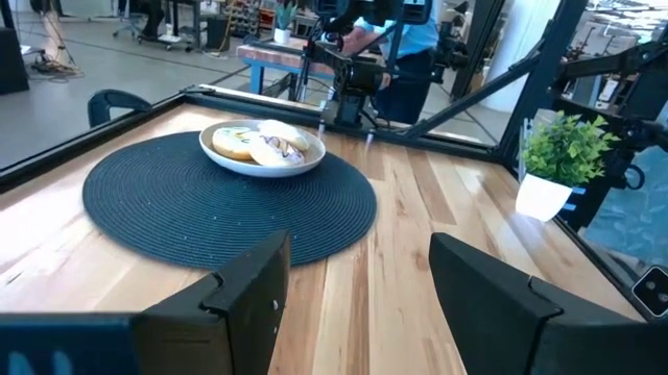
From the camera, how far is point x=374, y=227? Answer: I'd estimate 447 mm.
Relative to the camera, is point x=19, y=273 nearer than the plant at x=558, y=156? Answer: yes
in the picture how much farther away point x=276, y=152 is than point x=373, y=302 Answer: The gap is 151 mm.
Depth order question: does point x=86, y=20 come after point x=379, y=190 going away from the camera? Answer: yes
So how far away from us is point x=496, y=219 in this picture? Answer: The camera is 529 mm from point x=496, y=219.
